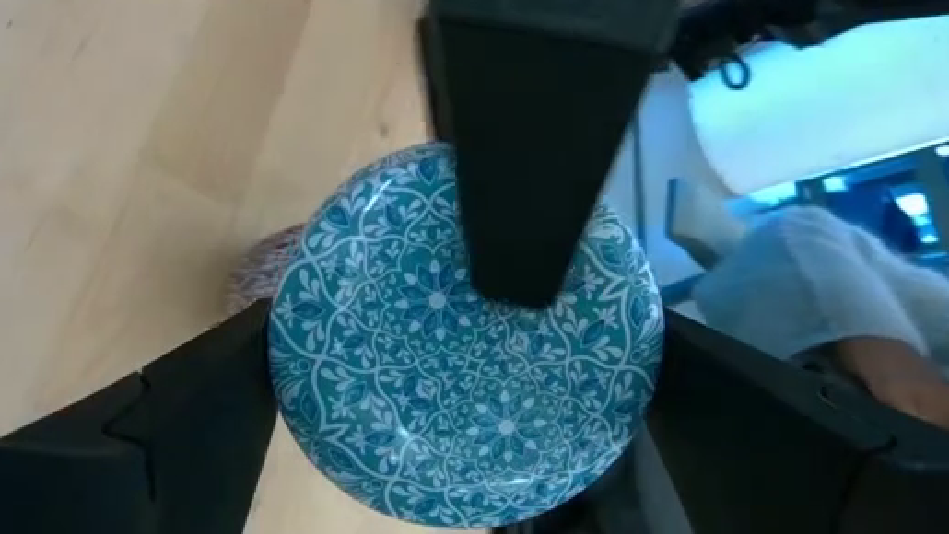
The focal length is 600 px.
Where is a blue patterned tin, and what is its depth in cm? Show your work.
Location: (465, 359)
Edges: (346, 180), (580, 492)
Size in pixels = √((580 - 346)² + (492 - 180)²) = 390 px
Actual size ≈ 5.9 cm
Distance = focal length · actual size / size in pixels = 600 · 5.9 / 390 = 9.1 cm
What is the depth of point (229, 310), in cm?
24.5
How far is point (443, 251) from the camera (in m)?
0.09
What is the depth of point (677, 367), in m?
0.09
